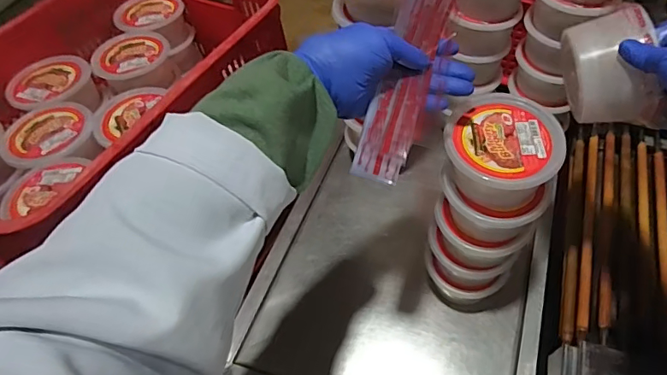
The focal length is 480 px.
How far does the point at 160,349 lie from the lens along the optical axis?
29.3 centimetres

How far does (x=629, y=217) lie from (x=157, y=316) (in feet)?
2.084

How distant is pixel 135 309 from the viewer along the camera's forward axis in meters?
0.289

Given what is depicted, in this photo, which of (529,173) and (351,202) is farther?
(351,202)

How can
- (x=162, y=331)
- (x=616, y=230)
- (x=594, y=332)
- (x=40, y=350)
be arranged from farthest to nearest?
(x=616, y=230), (x=594, y=332), (x=162, y=331), (x=40, y=350)

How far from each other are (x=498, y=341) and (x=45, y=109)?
722 millimetres

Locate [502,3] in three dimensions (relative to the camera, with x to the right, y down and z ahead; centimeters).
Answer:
(24.0, -26.1, 63.7)

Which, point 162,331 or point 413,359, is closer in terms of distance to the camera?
point 162,331

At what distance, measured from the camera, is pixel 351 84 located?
394 millimetres

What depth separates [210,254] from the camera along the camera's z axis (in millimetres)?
320

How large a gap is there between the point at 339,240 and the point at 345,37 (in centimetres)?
42.1

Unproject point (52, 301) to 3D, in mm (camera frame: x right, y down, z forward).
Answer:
(-140, 57, 278)

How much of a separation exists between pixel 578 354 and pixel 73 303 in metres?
0.520

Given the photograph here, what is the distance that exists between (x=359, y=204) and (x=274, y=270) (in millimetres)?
163

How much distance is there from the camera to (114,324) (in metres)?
0.282

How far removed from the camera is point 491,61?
0.707 m

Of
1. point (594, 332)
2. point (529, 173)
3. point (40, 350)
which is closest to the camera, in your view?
point (40, 350)

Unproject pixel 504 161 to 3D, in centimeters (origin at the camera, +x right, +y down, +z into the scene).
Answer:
(16.5, -2.5, 44.4)

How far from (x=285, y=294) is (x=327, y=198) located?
0.550ft

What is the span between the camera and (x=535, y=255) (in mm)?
709

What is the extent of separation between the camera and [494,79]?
758 millimetres

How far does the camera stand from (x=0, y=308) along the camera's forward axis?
0.271m

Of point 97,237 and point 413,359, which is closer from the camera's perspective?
point 97,237
